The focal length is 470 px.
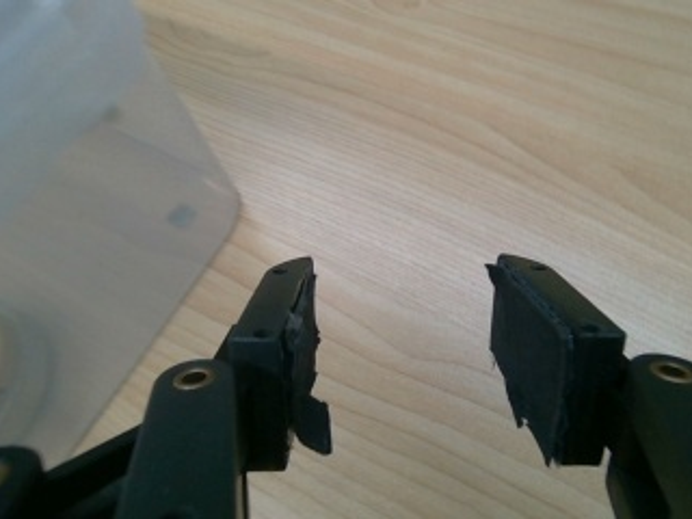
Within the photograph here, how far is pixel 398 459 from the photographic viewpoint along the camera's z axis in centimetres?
16.1

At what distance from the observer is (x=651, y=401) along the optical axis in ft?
0.197

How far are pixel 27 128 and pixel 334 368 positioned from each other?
121 millimetres

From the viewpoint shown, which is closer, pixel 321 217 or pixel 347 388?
pixel 347 388

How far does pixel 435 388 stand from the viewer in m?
0.170

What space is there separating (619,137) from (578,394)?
17.4 centimetres

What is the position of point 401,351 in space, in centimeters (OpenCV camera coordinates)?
(2.1, 3.5, 17.8)

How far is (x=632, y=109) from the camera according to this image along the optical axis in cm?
20.7

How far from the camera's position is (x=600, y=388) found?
0.229ft

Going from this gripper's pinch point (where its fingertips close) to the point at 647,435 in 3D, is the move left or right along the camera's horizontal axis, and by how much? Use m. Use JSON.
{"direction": "right", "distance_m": 0.024}

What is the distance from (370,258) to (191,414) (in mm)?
140

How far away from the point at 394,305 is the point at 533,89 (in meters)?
0.127

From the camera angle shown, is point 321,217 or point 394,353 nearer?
point 394,353

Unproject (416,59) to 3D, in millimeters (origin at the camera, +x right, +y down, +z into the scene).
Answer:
(37, -104, 242)

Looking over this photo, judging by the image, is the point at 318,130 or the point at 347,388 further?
the point at 318,130

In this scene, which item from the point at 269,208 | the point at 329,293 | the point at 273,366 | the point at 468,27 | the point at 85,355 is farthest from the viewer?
the point at 468,27

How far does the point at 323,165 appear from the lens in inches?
8.77

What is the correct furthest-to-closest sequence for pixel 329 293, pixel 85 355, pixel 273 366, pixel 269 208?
pixel 269 208, pixel 329 293, pixel 85 355, pixel 273 366

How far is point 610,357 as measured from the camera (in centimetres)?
6.8

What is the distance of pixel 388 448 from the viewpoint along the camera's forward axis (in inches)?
6.43

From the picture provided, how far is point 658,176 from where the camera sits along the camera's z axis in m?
0.191

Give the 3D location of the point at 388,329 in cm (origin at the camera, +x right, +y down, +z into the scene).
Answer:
(1.7, 2.7, 18.2)

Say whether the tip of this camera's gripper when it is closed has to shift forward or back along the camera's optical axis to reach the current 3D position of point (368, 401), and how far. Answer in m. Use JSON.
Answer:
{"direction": "forward", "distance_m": 0.060}

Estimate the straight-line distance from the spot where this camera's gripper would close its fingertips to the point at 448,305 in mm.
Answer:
76

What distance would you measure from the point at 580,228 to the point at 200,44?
0.230m

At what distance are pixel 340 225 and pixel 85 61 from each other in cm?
11.2

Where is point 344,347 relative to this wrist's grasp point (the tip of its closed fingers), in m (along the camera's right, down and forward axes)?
(-0.014, 0.027, 0.070)
